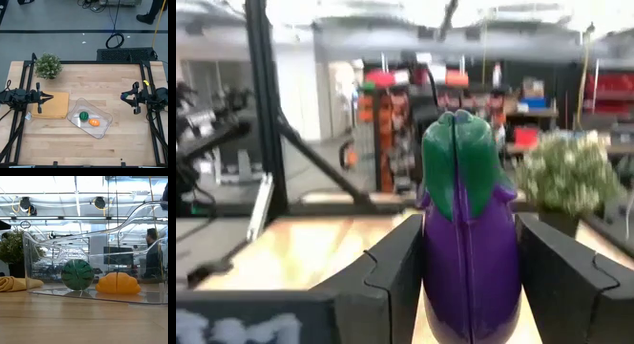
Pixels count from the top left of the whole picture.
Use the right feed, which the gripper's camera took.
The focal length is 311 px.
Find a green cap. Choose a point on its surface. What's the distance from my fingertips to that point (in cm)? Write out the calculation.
Where the fingertips would meet: pixel (468, 226), depth ≈ 10.9 cm
Green cap: pixel (478, 164), depth ≈ 8.5 cm
Forward = object depth - fingertip depth = 8.5 - 10.9 = -2.4 cm
Right of the fingertips ≈ 0.0 cm
Down from the fingertips ≈ -2.1 cm
Distance = √(forward² + right² + down²) = √((-2.4)² + 0.0² + (-2.1)²) = 3.2 cm
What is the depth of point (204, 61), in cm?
382.1
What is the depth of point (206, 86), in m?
3.908
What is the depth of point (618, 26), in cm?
375.4
